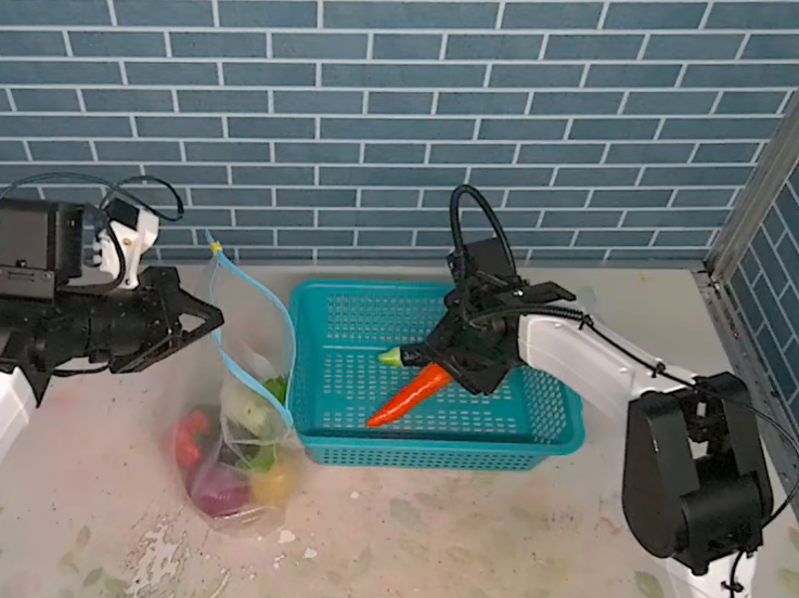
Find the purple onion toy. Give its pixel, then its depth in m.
(219, 490), 0.918 m
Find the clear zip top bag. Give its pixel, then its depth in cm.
(247, 464), 83.8 cm
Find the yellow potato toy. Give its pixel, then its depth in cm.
(278, 480), 91.2 cm
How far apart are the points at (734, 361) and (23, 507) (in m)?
0.99
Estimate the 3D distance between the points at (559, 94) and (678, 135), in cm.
19.2
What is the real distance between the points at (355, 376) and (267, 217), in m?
0.29
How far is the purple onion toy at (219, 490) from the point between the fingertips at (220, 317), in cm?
25.0
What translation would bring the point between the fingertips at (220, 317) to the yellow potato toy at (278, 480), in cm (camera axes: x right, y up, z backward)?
4.9, -18.2, -14.9
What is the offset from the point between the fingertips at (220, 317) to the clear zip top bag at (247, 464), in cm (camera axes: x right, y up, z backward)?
2.0, -15.2, -7.5
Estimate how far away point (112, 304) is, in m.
0.66
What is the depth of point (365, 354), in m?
1.12
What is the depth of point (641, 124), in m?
1.08
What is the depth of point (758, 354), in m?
1.19
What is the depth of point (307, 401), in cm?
106.2
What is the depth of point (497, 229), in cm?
95.7
